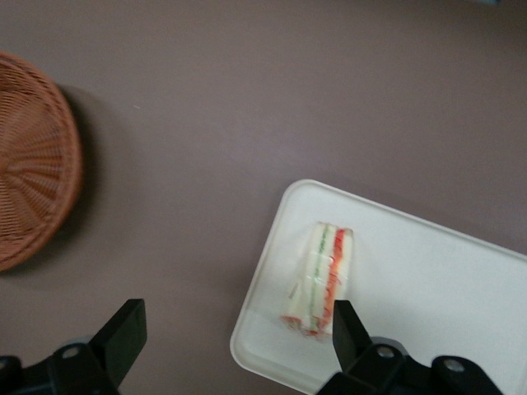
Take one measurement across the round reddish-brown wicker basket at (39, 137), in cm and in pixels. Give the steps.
Actual span: about 22.1 cm
Opposite edges: (40, 72), (40, 247)
Span in the image = 247 - 72 = 175 px
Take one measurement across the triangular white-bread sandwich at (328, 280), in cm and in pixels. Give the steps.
Actual span: about 6.1 cm
Opposite edges: (299, 271), (346, 287)
Span in the image = sqrt((346 - 299)^2 + (287 - 271)^2) = 50 px
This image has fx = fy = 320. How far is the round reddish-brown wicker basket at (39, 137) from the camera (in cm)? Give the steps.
Distance = focal length * actual span / span in the image = 320 * 22.1 / 175 = 40.4 cm
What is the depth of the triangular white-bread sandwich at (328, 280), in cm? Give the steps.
Distance = focal length * actual span / span in the image = 320 * 6.1 / 50 = 39.0 cm
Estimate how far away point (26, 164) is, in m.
0.444
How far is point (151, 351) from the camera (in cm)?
43.8
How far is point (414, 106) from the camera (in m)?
0.418
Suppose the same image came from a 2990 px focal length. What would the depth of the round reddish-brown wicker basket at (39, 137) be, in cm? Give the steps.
Distance = focal length * actual span / span in the image = 2990 * 22.1 / 175 = 377.6 cm
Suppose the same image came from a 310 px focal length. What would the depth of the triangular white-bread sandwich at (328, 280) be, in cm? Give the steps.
Distance = focal length * actual span / span in the image = 310 * 6.1 / 50 = 37.8 cm
